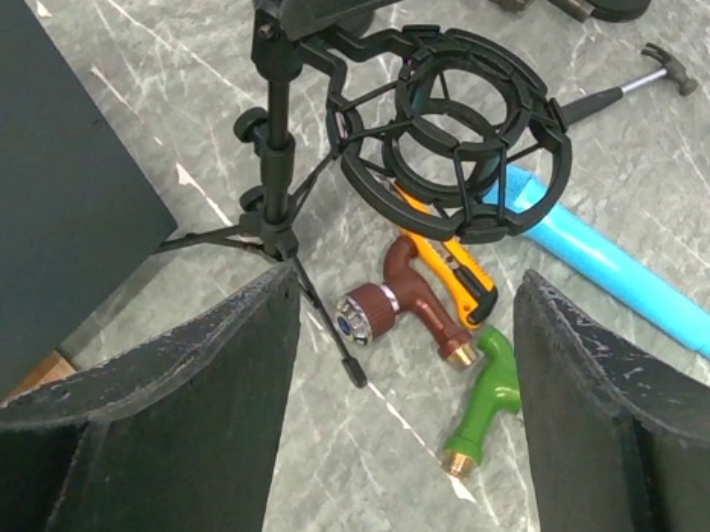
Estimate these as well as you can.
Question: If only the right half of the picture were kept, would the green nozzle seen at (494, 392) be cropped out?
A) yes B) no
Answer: B

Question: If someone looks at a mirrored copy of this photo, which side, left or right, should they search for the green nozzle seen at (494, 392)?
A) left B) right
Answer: A

